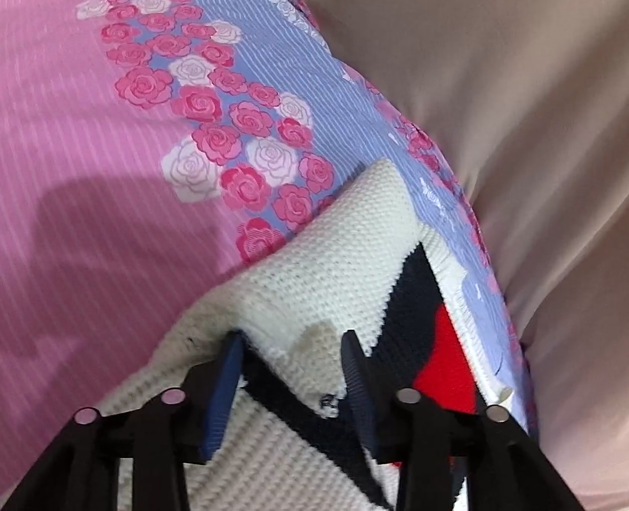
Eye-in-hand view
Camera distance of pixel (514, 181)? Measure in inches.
13.7 inches.
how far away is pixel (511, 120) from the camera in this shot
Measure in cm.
30.5 centimeters.
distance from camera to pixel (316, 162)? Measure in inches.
8.4 inches.
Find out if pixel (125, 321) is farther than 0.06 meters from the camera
Yes.
